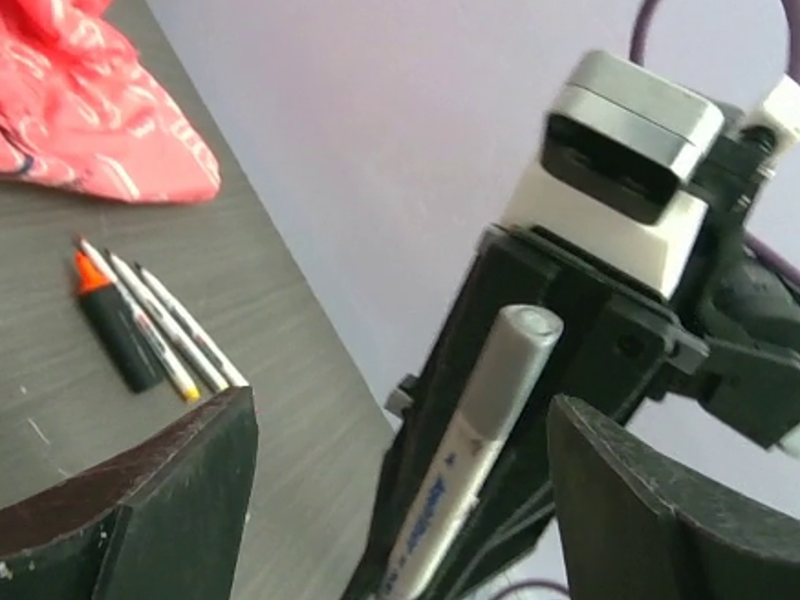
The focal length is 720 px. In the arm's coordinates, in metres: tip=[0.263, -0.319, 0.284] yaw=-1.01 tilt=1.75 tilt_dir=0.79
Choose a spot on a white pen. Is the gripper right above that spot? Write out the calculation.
White pen: pixel (526, 332)
Where the gripper would land: left of the picture
Offset right in the picture ≈ 0.005 m
Offset up in the picture ≈ 0.008 m
Picture right, in the arm's axes = (cos(yaw), sin(yaw)) = (cos(-1.01), sin(-1.01)) = (0.532, -0.847)
Picture up, in the arm's axes = (-sin(yaw), cos(yaw)) = (0.847, 0.532)
Move = offset right · picture right + offset up · picture up = 0.005 · (0.532, -0.847) + 0.008 · (0.847, 0.532) = (0.009, 0.000) m
New position = tip + move = (0.263, -0.319) + (0.009, 0.000) = (0.272, -0.319) m
Length of the move = √(0.009² + 0.000²) = 0.009 m
Lined up (within 0.02 m)? 0.009 < 0.02, so yes
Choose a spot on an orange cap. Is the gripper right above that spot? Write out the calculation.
Orange cap: pixel (90, 277)
Where the gripper would land: left of the picture
Offset right in the picture ≈ -0.014 m, after correcting for the viewing angle (in raw pixels, the point is right of the landing spot)
Offset up in the picture ≈ 0.283 m
Picture right, in the arm's axes = (cos(yaw), sin(yaw)) = (cos(-1.01), sin(-1.01)) = (0.532, -0.847)
Picture up, in the arm's axes = (-sin(yaw), cos(yaw)) = (0.847, 0.532)
Move = offset right · picture right + offset up · picture up = -0.014 · (0.532, -0.847) + 0.283 · (0.847, 0.532) = (0.232, 0.162) m
New position = tip + move = (0.263, -0.319) + (0.232, 0.162) = (0.495, -0.157) m
Length of the move = √(0.232² + 0.162²) = 0.283 m
Lined up (within 0.02 m)? 0.283 ≥ 0.02, so no
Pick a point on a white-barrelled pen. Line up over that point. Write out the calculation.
White-barrelled pen: pixel (151, 304)
Where the gripper would land: left of the picture
Offset right in the picture ≈ 0.030 m
Offset up in the picture ≈ 0.309 m
Picture right, in the arm's axes = (cos(yaw), sin(yaw)) = (cos(-1.01), sin(-1.01)) = (0.532, -0.847)
Picture up, in the arm's axes = (-sin(yaw), cos(yaw)) = (0.847, 0.532)
Move = offset right · picture right + offset up · picture up = 0.030 · (0.532, -0.847) + 0.309 · (0.847, 0.532) = (0.278, 0.139) m
New position = tip + move = (0.263, -0.319) + (0.278, 0.139) = (0.541, -0.180) m
Length of the move = √(0.278² + 0.139²) = 0.311 m
Already lined up (within 0.02 m)? 0.311 ≥ 0.02, so no
